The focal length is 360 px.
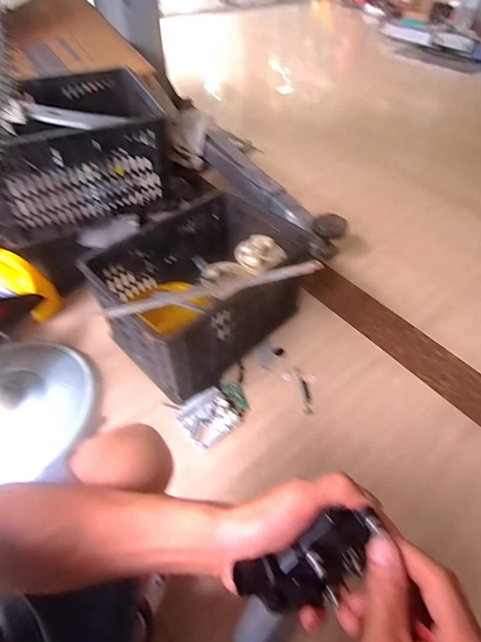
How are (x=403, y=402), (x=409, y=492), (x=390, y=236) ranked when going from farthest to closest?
(x=390, y=236)
(x=403, y=402)
(x=409, y=492)

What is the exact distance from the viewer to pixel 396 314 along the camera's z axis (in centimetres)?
113.3

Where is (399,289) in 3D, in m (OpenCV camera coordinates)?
(0.534, -0.108, 1.197)

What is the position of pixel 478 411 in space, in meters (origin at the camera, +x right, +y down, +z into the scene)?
(0.597, 0.225, 0.897)

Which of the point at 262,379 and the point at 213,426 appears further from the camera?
the point at 262,379

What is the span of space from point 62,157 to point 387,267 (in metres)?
1.04

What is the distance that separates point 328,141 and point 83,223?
1616 mm

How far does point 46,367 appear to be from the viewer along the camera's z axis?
37.04 inches

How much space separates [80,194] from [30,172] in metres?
0.14

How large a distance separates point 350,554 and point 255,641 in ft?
0.33

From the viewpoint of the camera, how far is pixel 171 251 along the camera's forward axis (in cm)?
106.4

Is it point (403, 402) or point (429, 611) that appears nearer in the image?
point (429, 611)

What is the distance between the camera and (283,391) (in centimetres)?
93.5

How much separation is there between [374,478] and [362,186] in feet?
4.30

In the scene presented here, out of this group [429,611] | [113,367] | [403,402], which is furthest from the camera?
[113,367]

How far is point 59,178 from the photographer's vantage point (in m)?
0.91

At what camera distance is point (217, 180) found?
169.1cm

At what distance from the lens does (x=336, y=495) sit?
27.2cm

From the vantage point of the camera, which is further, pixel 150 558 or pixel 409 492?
pixel 409 492

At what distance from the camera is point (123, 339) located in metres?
0.92

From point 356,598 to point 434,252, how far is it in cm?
128.4

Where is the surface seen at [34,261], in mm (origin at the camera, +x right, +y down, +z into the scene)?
(-612, -179, 1082)

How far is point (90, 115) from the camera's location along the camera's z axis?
36.43 inches
